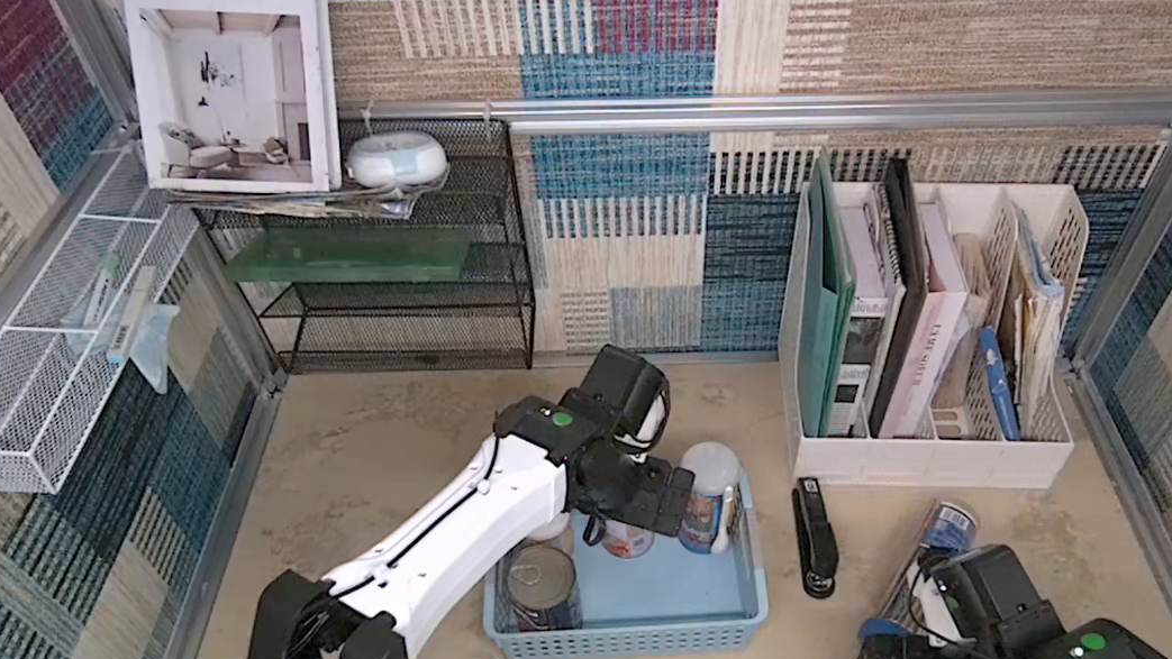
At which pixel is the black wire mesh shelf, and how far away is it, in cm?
(480, 320), 121.4 cm
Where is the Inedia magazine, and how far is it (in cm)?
(232, 11), 78.1 cm
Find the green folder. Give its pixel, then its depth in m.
(827, 284), 0.864 m
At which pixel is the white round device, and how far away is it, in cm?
(411, 157), 88.3 cm
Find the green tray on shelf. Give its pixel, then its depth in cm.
(371, 253), 107.3 cm
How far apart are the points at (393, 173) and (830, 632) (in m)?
0.685
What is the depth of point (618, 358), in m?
0.702
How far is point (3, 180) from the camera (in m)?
0.767
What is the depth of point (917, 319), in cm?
88.6
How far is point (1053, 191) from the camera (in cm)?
104.6
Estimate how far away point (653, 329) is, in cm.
124.1
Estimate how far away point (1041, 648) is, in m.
0.593
